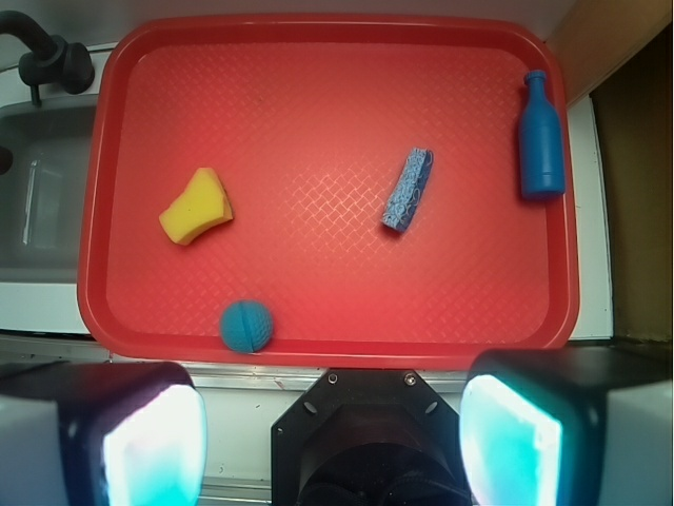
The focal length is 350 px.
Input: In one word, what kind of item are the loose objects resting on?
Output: Tray
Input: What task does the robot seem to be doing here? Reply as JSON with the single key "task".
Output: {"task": "picking up or sorting small objects"}
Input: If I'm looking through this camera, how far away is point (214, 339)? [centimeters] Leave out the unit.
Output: 28.8
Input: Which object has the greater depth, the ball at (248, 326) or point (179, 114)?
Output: point (179, 114)
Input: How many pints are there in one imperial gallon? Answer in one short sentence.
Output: There are eight pints in one imperial gallon.
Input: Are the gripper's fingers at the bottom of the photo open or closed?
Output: Open, with a wide gap
